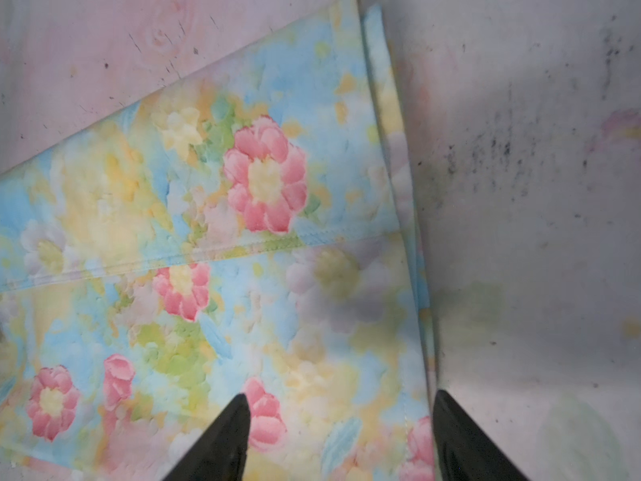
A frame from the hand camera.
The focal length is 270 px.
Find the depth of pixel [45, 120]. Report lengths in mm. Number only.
218
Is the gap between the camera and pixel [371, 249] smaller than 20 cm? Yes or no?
Yes.
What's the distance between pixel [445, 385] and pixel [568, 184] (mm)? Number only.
98
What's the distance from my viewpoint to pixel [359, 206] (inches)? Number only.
5
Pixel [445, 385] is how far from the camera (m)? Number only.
0.12
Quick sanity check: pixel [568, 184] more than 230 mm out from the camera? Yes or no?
No.
